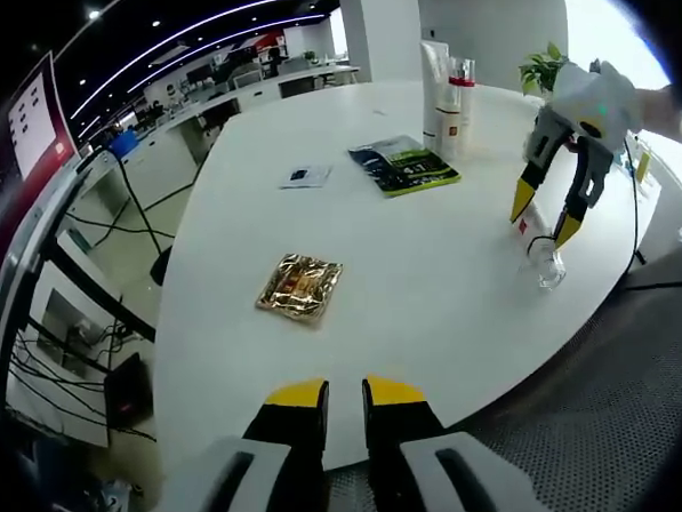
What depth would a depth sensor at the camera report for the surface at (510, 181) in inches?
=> Around 11.0 in.
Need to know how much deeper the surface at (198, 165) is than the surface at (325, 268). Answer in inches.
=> Around 83.1 in.
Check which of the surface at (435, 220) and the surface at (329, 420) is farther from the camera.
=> The surface at (435, 220).
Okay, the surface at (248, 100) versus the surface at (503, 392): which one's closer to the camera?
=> The surface at (503, 392).
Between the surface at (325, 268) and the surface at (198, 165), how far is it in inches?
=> Around 114.0 in.
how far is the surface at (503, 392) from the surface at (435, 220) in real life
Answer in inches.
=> Around 7.1 in.
